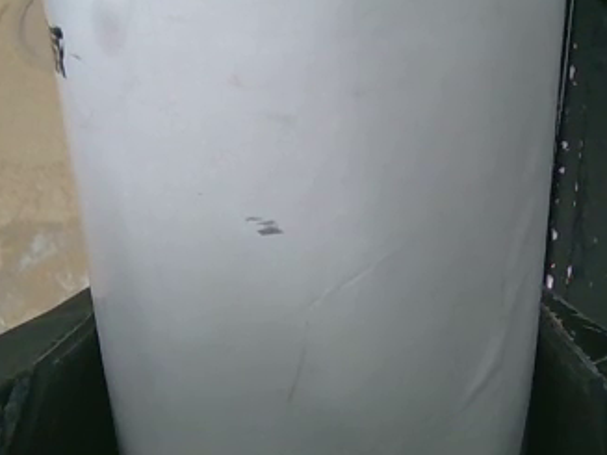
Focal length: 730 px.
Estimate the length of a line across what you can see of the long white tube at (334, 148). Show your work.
Physical size ≈ 5.4 cm
Edge pixels: (71, 148), (552, 148)
Apparent size = 552 − 71 = 481 px
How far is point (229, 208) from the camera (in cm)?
7.0
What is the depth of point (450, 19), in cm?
6.7
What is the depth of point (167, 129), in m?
0.069
